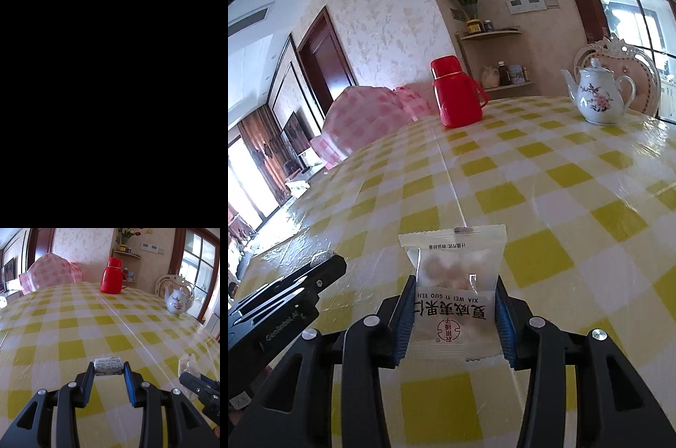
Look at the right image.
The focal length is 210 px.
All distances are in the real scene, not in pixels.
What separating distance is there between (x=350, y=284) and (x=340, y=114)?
1.244m

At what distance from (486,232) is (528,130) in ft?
1.402

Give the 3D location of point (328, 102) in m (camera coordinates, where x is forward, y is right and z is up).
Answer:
(1.917, -1.477, 1.463)

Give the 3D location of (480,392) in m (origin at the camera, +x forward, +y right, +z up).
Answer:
(0.114, 0.019, -0.118)

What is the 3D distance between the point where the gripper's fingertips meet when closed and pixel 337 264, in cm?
10.5

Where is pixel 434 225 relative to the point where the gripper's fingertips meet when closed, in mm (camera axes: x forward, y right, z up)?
(143, -25, 37)

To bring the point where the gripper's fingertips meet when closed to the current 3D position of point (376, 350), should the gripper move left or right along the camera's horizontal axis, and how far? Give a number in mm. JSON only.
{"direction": "left", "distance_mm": 30}

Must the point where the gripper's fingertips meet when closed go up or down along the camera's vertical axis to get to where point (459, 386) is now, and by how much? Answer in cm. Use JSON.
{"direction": "down", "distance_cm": 7.8}

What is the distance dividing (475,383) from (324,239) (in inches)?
13.58

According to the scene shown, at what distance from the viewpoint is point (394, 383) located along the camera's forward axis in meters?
0.131

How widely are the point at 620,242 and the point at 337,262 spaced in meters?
0.268

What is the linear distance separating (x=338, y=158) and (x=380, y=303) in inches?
47.13

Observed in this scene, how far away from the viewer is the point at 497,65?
1030 millimetres

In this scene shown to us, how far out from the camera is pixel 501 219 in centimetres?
24.4

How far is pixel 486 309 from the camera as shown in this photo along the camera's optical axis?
109 mm

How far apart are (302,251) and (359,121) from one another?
1.050 meters

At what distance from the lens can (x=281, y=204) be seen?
3864mm

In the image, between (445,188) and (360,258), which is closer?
(360,258)

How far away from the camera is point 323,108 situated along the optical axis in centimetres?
194.1

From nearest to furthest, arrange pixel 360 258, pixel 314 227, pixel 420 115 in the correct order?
pixel 360 258
pixel 314 227
pixel 420 115

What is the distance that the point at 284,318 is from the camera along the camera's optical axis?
0.079m

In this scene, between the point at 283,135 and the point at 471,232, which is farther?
the point at 283,135

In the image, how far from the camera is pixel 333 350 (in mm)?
60

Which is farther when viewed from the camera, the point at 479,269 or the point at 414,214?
the point at 414,214

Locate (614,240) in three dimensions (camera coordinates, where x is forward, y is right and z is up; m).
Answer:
(0.168, 0.165, -0.016)

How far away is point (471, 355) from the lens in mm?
98

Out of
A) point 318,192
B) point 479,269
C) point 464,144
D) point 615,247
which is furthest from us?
point 318,192
